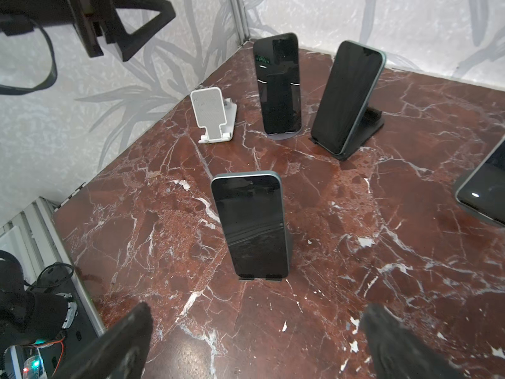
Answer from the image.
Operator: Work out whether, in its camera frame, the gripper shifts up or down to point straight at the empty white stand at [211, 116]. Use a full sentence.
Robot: Pointing the TCP at the empty white stand at [211, 116] means moving it in the image up.
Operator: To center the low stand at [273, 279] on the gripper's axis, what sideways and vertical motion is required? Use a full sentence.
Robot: Aligning the claw with the low stand at [273, 279] in the tool frame takes 2.6 cm right and 13.0 cm down.
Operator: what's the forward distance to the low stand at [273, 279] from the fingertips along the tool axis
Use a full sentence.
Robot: The gripper's remaining advance to be level with the low stand at [273, 279] is 13.6 cm.
